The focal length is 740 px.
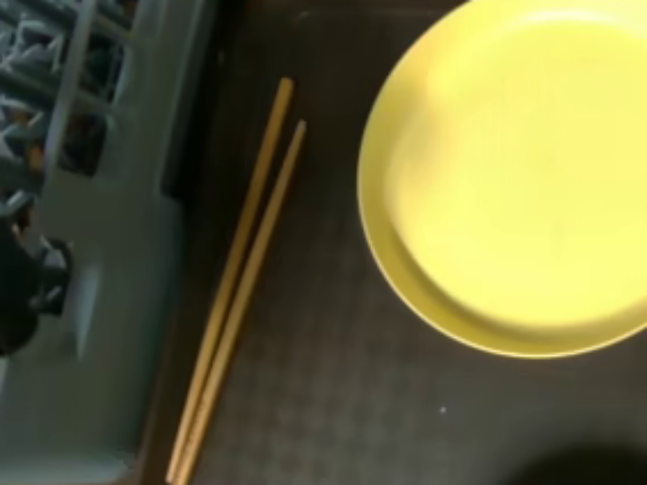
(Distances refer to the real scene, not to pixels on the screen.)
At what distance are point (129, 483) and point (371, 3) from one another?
312mm

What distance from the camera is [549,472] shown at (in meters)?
0.33

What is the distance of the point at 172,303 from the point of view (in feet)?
1.48

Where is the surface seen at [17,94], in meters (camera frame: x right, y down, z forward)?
(-0.199, -0.096, 0.527)

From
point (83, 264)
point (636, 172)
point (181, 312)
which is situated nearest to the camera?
point (636, 172)

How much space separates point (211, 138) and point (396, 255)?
14.8cm

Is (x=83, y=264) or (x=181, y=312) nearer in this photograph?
(x=83, y=264)

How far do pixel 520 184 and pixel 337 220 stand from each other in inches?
4.07

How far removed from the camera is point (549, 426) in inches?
13.22

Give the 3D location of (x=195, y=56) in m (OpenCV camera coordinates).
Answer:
(-0.072, -0.107, 0.451)

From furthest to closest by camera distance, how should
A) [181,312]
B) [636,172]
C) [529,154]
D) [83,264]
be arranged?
1. [181,312]
2. [83,264]
3. [529,154]
4. [636,172]

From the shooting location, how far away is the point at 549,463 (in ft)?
1.09

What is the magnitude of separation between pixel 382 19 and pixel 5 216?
274mm

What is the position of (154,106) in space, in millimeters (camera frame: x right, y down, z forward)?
(-91, -74, 432)

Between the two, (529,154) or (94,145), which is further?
(94,145)

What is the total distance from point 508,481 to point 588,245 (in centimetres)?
11.9

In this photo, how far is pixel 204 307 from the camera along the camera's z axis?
0.44 m

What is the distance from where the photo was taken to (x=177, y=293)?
45.1 cm

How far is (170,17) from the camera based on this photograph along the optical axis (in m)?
0.43

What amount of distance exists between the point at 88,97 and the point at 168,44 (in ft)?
0.20

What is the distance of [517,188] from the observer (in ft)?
1.19

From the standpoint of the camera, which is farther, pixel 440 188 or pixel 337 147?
pixel 337 147

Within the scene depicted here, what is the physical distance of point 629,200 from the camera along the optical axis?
1.103 ft
